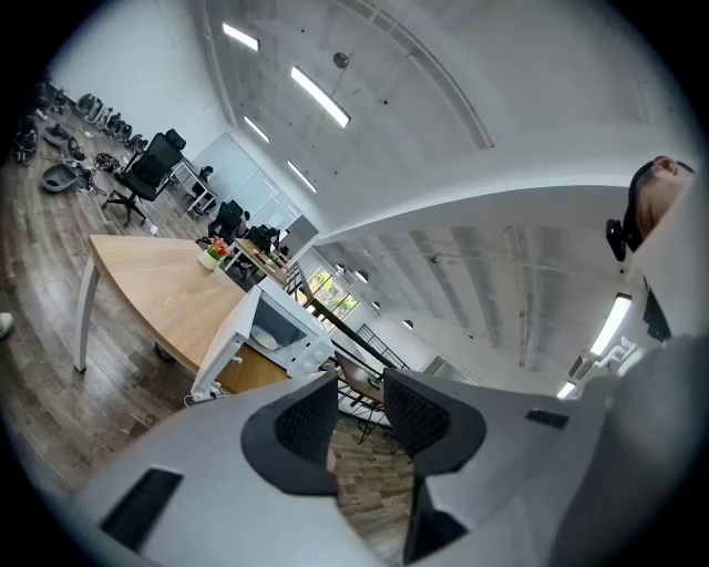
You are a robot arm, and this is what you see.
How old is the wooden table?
I can't tell the table's age from the photo.
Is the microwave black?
No, the microwave is white.
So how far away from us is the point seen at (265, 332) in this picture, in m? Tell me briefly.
Close to 0.79 meters.
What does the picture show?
A tilted fisheye view of a bright office with a gripper's dark jaws in front, a wooden table, a microwave, office chairs, a few people and equipment on the floor.
